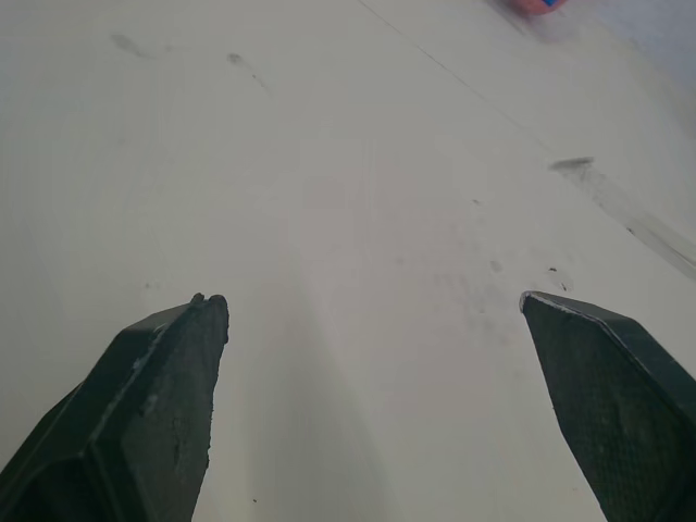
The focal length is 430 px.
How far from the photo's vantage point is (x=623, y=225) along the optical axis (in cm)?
30.1

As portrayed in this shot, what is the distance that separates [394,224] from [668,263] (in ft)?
0.727

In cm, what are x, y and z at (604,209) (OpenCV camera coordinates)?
(18.2, -3.7, 30.2)

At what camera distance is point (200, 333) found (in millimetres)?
84

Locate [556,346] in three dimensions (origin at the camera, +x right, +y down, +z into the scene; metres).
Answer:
(0.042, 0.017, 0.087)

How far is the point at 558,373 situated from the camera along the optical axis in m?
0.086

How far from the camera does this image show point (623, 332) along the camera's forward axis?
7.0 centimetres

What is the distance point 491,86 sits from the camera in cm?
33.7

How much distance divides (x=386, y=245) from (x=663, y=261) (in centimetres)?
22.6

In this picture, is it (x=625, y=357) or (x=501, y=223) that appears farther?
(x=501, y=223)

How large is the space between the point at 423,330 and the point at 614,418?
0.110 m

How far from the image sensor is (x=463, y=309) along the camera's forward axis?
0.636 ft

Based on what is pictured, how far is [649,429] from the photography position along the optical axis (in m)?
0.061

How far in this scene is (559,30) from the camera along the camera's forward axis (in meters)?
0.490

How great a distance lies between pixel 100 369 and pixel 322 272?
0.114m

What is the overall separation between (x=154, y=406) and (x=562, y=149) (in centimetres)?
34.5

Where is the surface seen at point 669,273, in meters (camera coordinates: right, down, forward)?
(0.219, 0.009, 0.290)

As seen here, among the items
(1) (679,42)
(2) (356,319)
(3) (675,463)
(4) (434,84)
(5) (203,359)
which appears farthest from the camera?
(1) (679,42)

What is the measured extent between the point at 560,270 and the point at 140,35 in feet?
0.819

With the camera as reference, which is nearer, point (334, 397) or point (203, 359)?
point (203, 359)

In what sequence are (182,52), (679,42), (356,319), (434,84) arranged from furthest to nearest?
1. (679,42)
2. (434,84)
3. (182,52)
4. (356,319)

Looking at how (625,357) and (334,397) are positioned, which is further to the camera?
(334,397)

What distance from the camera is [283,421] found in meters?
0.134
